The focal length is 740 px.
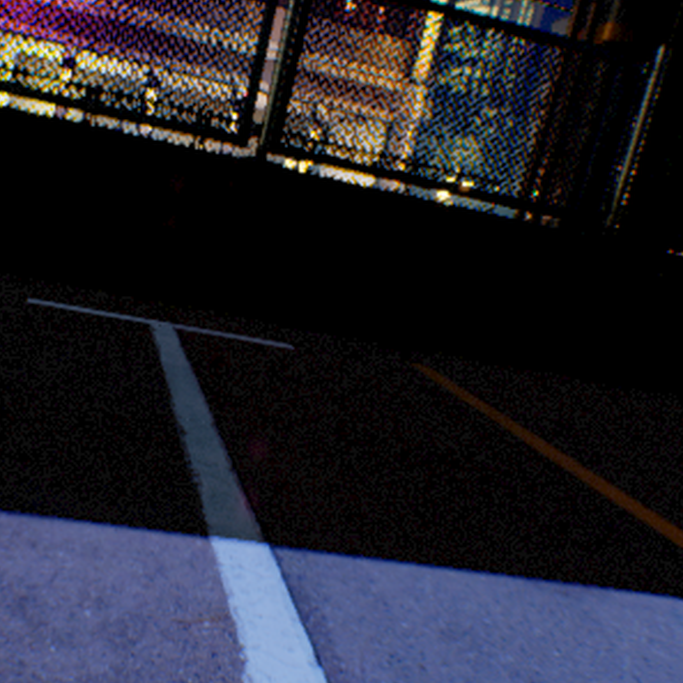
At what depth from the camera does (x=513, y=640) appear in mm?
1600

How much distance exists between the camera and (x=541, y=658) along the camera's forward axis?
1.56 meters

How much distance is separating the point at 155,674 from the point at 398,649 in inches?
19.3

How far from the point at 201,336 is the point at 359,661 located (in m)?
2.48

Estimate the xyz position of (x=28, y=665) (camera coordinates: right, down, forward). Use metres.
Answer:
(-0.48, 0.49, 1.07)

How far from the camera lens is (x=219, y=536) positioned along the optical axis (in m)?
1.65

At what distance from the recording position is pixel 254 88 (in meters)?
4.68

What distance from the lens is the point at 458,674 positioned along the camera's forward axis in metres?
1.42

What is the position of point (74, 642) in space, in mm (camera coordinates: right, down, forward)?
(-441, 490, 1150)

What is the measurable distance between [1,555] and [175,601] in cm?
34

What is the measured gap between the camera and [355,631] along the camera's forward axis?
1448 millimetres

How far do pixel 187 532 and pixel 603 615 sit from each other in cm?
97

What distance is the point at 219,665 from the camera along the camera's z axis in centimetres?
122

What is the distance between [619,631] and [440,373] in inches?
99.4

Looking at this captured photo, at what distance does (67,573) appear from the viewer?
4.35 ft

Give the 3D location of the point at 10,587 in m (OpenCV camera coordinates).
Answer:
(-0.59, 0.44, 1.23)

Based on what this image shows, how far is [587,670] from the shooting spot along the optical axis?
5.17ft
